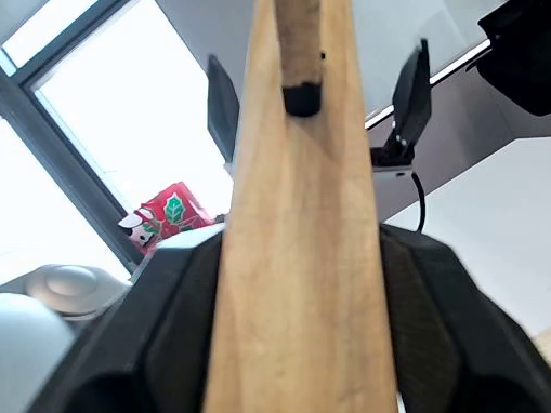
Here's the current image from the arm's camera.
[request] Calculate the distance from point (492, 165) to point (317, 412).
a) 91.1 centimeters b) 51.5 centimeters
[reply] a
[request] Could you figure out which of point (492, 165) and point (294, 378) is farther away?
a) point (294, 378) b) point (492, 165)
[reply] b
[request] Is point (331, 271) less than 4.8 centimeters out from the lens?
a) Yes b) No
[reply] b
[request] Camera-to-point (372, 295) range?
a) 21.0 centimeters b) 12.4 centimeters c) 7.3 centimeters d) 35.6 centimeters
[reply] c
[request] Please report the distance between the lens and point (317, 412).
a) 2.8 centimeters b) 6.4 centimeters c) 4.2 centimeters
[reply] b
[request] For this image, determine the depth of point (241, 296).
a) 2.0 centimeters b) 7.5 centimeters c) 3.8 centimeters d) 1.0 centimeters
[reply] b
